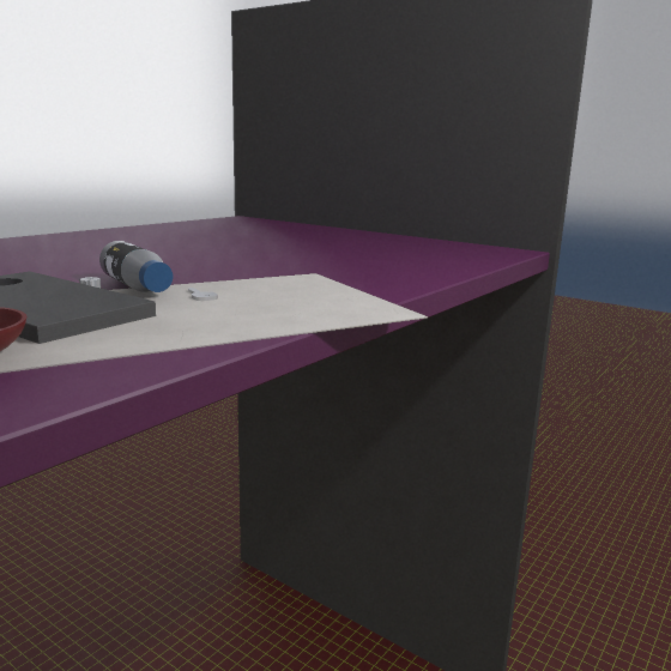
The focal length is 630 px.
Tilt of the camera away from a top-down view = 73 deg
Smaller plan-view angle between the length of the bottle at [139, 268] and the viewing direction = 38 deg
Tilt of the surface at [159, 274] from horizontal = 90 deg
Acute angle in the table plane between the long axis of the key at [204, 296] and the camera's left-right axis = 56 deg
